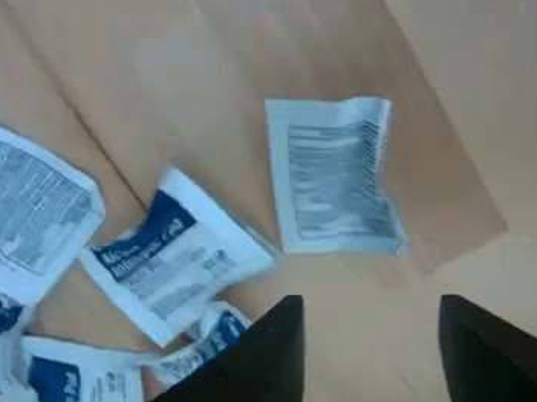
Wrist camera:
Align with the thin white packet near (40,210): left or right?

Left.

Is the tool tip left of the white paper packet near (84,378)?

No.

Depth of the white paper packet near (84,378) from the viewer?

About 17.9 cm.

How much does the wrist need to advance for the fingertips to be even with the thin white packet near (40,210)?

About 5.3 cm.

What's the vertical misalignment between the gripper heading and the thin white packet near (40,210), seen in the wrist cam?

0.8 cm up.

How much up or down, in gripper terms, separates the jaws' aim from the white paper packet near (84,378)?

5.6 cm down.

